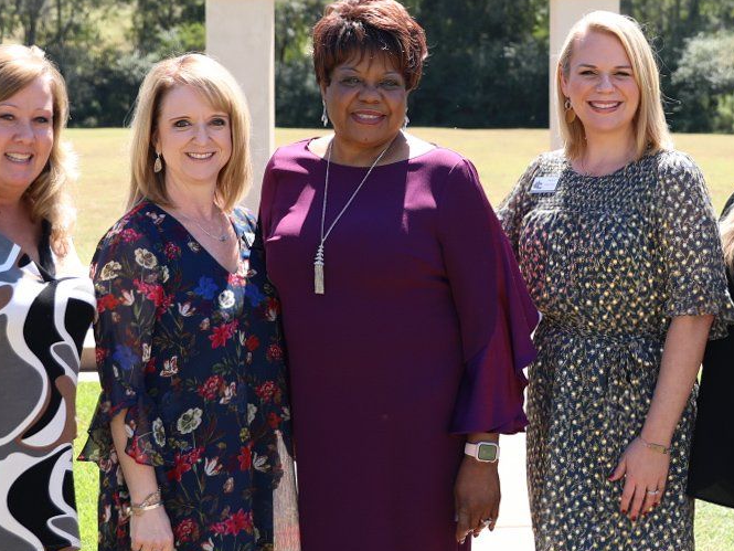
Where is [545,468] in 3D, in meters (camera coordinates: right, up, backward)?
(0.45, -0.49, -3.35)

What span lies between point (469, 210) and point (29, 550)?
1.20 m

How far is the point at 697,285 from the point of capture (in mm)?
3055

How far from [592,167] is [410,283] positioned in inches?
23.7

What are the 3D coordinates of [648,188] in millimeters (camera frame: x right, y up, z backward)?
(677, 210, -3185)

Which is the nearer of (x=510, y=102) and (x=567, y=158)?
(x=567, y=158)

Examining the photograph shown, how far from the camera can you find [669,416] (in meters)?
3.12

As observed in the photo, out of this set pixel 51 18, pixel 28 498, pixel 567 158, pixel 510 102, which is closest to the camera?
pixel 28 498

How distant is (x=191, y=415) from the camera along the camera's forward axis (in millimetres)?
3037

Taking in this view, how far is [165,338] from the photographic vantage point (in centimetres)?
303

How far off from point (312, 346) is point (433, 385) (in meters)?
0.29

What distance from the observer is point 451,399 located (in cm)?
312

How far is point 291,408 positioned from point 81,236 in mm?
14138

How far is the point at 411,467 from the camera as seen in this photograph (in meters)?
3.12

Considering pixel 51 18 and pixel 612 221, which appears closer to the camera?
pixel 612 221

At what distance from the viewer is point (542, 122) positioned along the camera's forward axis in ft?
117

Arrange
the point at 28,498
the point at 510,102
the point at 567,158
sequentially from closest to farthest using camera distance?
1. the point at 28,498
2. the point at 567,158
3. the point at 510,102

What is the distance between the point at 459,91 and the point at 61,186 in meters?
32.8

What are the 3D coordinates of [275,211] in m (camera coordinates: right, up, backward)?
(-0.22, 0.15, -3.23)

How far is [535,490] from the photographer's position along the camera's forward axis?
3.40m

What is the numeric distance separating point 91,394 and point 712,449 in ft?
19.1

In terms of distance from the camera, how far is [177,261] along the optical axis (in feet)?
10.0

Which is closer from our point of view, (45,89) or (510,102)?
(45,89)
